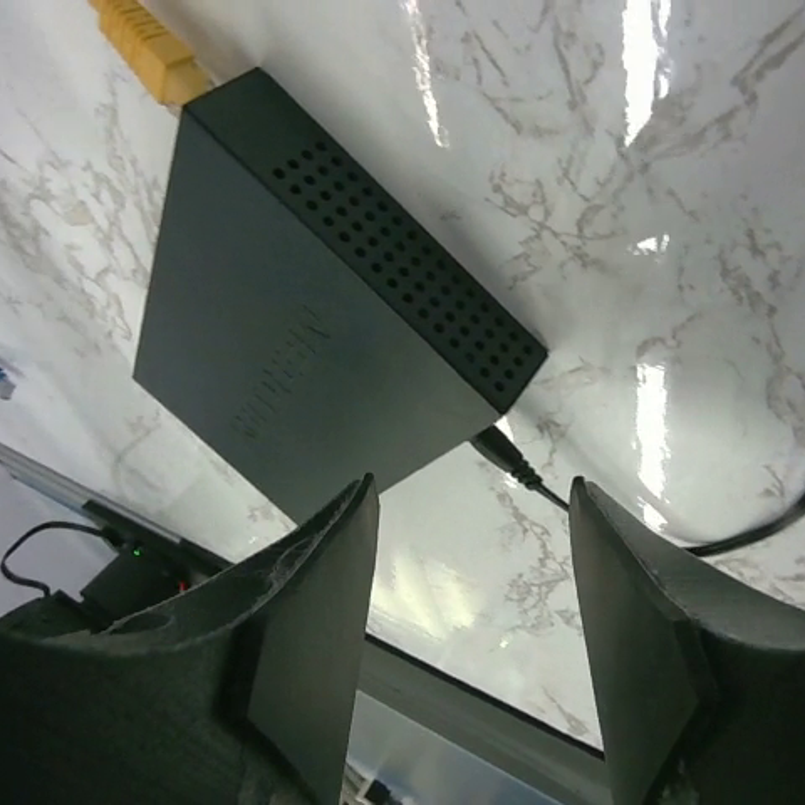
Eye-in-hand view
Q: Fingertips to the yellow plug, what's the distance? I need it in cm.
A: 12 cm
